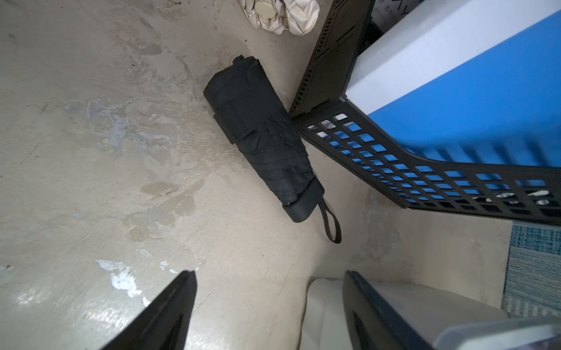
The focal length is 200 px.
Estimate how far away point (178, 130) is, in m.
0.185
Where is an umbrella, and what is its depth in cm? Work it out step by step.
Position in the image: (252, 118)
Edges: (225, 69), (307, 217)
Span in pixels = √((307 - 225)² + (217 - 69)²) = 169 px
True span ≈ 15.6 cm
Depth = focal length × true span / span in pixels = 200 × 15.6 / 169 = 18.5 cm
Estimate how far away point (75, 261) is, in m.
0.150
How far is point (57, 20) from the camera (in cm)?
15.1
